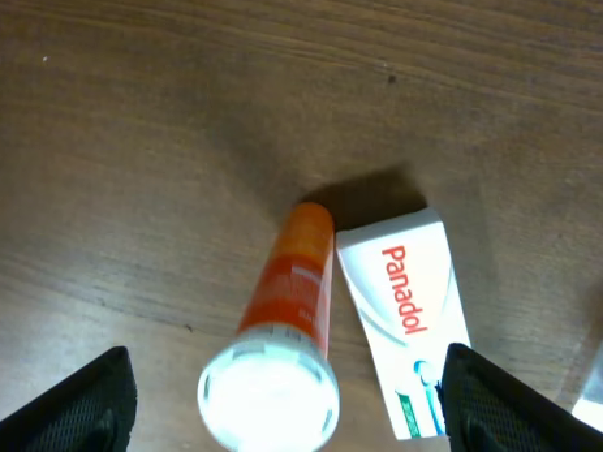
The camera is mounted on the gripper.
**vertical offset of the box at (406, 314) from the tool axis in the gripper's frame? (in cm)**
6 centimetres down

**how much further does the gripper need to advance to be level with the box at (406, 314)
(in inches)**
~4 inches

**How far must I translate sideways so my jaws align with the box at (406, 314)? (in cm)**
6 centimetres right

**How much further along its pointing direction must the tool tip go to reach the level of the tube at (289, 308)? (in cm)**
~2 centimetres

